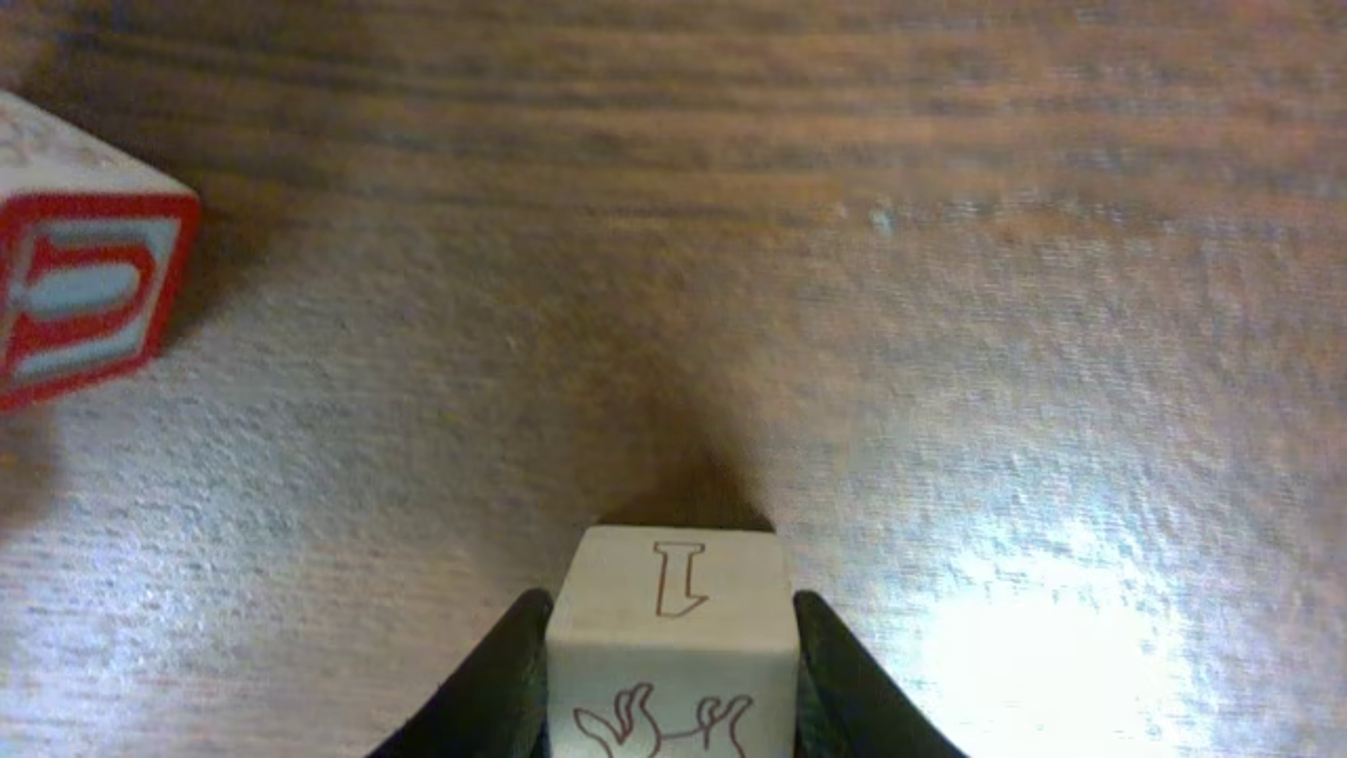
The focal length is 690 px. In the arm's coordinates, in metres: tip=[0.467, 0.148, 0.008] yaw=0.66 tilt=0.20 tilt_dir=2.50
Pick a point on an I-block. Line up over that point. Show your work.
I-block: pixel (674, 630)
Spot straight below the gripper: (665, 627)
Error right in the image ≈ 0.001 m
Error up in the image ≈ 0.008 m
Image right, in the arm's axes = (cos(yaw), sin(yaw)) = (cos(0.66), sin(0.66)) = (0.790, 0.613)
Image up, in the arm's axes = (-sin(yaw), cos(yaw)) = (-0.613, 0.790)
Move = error right × image right + error up × image up = 0.001 × (0.790, 0.613) + 0.008 × (-0.613, 0.790) = (-0.004, 0.007) m
Target = tip + move = (0.467, 0.148) + (-0.004, 0.007) = (0.463, 0.155) m
Length of the move = √((-0.004)² + 0.007²) = 0.008 m
Already lined up (within 0.02 m)? 0.008 < 0.02, so yes
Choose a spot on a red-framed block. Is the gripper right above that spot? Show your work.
Red-framed block: pixel (87, 285)
Spot straight below the gripper: (665, 627)
Error right in the image ≈ -0.076 m
Error up in the image ≈ 0.046 m
Image right, in the arm's axes = (cos(yaw), sin(yaw)) = (cos(0.66), sin(0.66)) = (0.790, 0.613)
Image up, in the arm's axes = (-sin(yaw), cos(yaw)) = (-0.613, 0.790)
Move = error right × image right + error up × image up = -0.076 × (0.790, 0.613) + 0.046 × (-0.613, 0.790) = (-0.088, -0.010) m
Target = tip + move = (0.467, 0.148) + (-0.088, -0.010) = (0.379, 0.138) m
Length of the move = √((-0.088)² + (-0.010)²) = 0.089 m
Lined up (within 0.02 m)? 0.089 ≥ 0.02, so no
